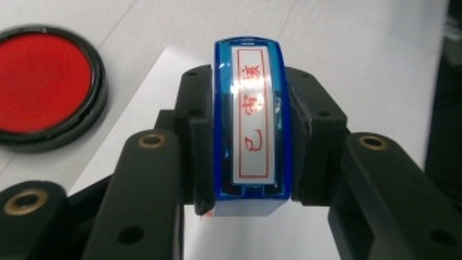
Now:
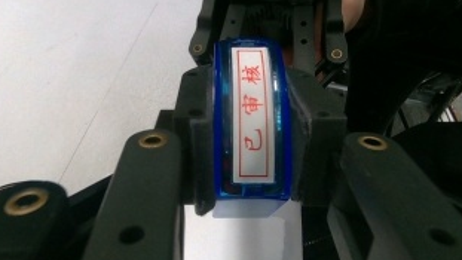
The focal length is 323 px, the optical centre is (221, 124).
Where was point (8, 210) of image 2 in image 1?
on the gripper
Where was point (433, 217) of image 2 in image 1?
on the gripper
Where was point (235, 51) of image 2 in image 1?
moved
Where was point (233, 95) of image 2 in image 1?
moved
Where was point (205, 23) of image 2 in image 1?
moved
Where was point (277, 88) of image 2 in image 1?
moved
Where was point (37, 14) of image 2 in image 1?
out of view
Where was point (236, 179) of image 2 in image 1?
moved
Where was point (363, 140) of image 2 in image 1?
on the gripper
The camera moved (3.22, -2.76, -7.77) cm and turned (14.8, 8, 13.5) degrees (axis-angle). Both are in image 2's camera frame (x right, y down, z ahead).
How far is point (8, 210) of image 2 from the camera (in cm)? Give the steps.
Match in image 1: it moves with the camera, so can't triangulate
Estimated depth ≈ 6.0 cm
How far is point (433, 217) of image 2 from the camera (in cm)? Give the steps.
Match in image 1: it moves with the camera, so can't triangulate
Estimated depth ≈ 5.8 cm
